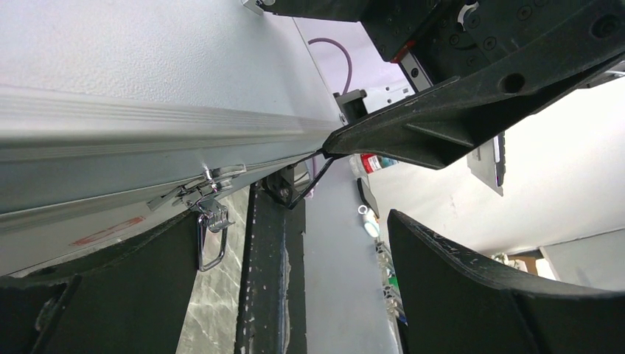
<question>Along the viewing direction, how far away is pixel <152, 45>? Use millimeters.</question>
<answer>About 90 millimeters</answer>
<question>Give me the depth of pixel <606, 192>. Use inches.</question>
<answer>About 67.2 inches</answer>
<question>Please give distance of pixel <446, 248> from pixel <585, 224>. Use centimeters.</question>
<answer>About 250.6 centimeters</answer>
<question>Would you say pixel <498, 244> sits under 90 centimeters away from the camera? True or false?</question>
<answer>False</answer>
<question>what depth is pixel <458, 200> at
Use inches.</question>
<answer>About 63.0 inches</answer>
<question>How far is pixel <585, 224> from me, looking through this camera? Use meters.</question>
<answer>About 1.953 meters</answer>
